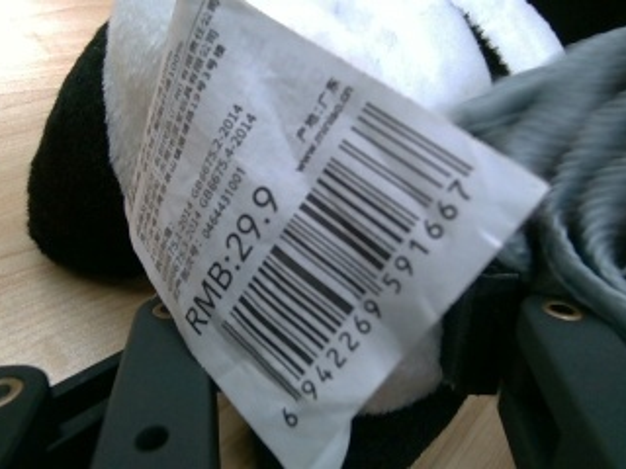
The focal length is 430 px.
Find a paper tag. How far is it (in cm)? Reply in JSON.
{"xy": [325, 210], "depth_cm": 6.0}
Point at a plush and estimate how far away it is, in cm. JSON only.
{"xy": [435, 45], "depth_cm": 7.8}
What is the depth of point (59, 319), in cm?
14.4
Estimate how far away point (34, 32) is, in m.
0.206
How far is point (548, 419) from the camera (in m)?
0.068
